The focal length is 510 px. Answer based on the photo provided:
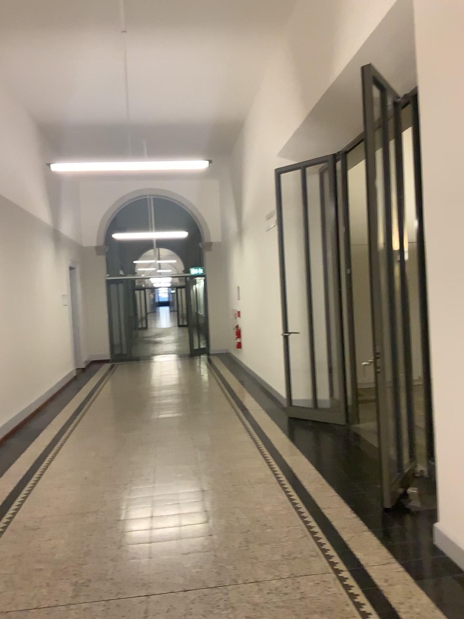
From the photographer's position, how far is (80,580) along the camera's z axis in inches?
113

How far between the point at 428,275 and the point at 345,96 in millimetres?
2342

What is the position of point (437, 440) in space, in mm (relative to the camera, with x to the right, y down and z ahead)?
(1219, 810, 3033)

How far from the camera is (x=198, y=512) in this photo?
3.67 m

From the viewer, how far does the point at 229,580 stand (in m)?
2.80

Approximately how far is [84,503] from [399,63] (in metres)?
4.12

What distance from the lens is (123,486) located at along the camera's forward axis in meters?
4.28

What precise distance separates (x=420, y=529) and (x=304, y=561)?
0.82m

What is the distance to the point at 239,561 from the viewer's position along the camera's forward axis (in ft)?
9.82

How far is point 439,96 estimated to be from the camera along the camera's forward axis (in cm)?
276

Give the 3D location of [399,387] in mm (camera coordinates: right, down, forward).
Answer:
(1285, 644, 3936)

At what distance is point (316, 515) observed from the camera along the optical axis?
354 cm

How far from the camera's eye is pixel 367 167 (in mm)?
3521

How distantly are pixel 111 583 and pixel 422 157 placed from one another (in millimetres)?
2952

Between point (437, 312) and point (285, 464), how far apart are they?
222 cm

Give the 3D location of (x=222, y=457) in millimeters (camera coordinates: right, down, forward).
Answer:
(-82, 1459, 4863)

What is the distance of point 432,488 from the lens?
10.3ft
